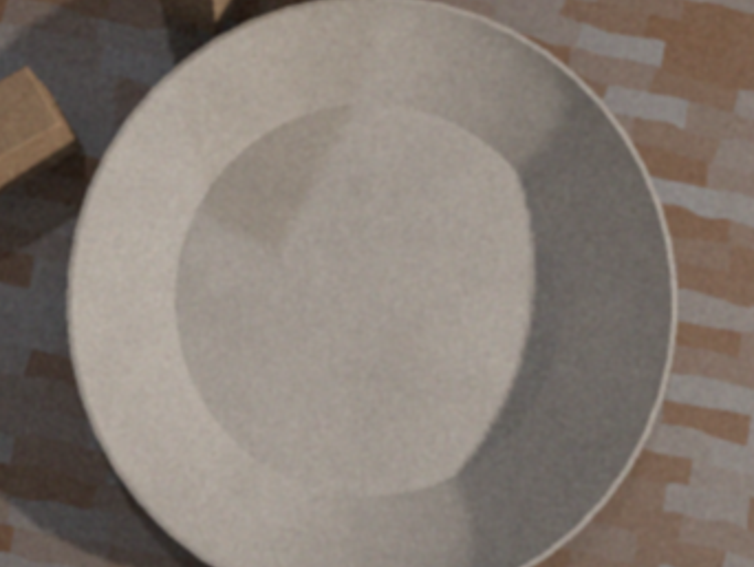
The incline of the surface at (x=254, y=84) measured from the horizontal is 36 degrees.
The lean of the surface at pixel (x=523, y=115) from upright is 54 degrees.
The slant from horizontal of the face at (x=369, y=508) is 33 degrees.
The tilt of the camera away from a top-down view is 7 degrees.
